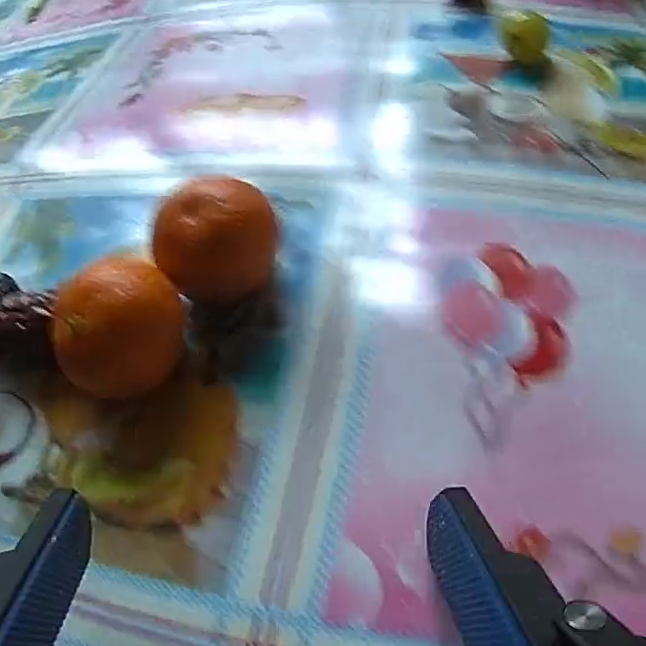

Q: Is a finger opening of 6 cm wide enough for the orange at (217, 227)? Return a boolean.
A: True
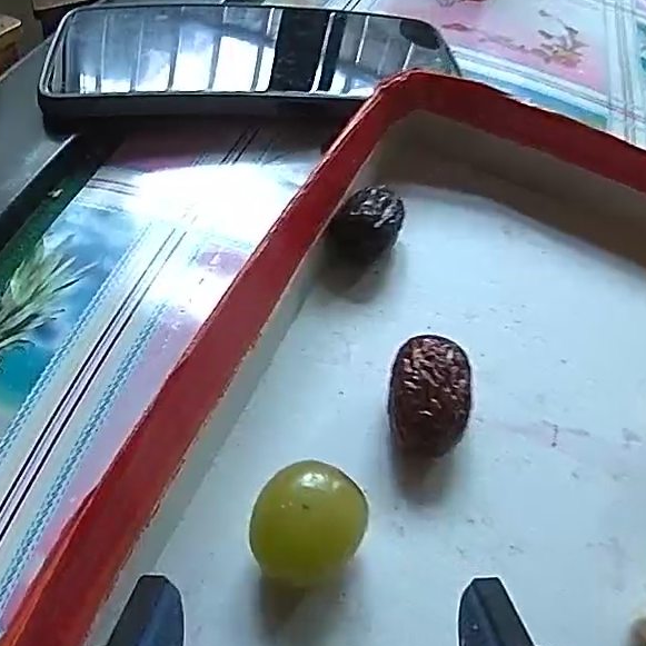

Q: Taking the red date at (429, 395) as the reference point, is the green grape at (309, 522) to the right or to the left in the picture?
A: left
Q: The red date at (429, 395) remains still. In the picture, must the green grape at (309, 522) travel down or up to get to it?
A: up
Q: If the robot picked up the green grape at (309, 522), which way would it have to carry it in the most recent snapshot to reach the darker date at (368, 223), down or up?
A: up
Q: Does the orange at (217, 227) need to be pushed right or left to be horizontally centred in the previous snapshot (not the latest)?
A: right
